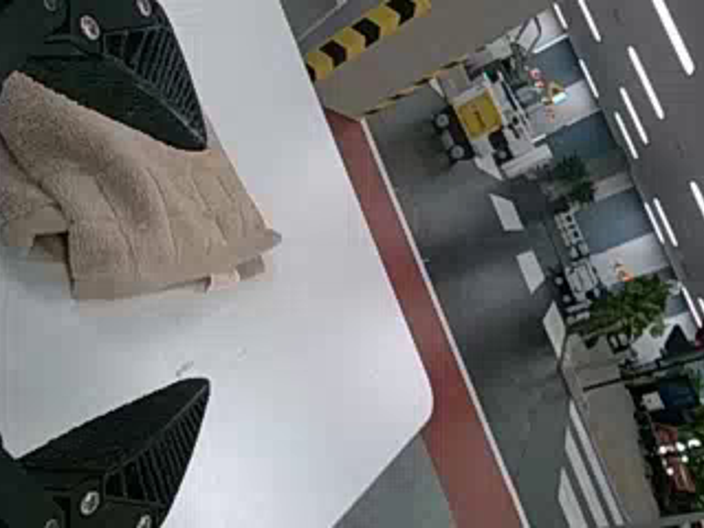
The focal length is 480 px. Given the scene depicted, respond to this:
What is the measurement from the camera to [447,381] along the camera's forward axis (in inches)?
114.94

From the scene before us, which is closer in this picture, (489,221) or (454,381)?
(454,381)

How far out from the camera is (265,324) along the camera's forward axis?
369mm

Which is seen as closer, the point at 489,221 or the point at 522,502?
the point at 522,502

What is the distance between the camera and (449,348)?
3.14 m

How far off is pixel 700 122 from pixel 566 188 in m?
5.86

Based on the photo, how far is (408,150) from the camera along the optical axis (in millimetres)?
4102

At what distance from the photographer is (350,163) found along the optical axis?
2.92m

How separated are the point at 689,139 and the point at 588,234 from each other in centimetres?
522.8

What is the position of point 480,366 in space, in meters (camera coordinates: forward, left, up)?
(3.527, -0.973, -0.770)

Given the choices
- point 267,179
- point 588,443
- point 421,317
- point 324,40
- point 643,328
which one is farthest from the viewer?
point 643,328

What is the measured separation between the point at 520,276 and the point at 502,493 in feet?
12.29

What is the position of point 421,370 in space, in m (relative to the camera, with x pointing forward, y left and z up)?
(0.547, -0.081, -0.123)

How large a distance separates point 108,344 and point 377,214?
107.95 inches

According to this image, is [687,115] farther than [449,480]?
Yes

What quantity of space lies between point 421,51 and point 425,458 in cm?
211.2

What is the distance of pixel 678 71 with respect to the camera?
556.4cm

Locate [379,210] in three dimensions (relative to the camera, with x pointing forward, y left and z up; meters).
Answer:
(3.045, -0.182, 0.344)

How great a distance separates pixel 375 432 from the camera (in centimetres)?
43.1

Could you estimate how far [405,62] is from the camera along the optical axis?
255.0cm

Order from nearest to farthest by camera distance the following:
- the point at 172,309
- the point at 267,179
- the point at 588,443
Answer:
the point at 172,309, the point at 267,179, the point at 588,443

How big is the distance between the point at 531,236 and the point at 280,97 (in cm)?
862.5

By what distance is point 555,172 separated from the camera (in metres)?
11.30
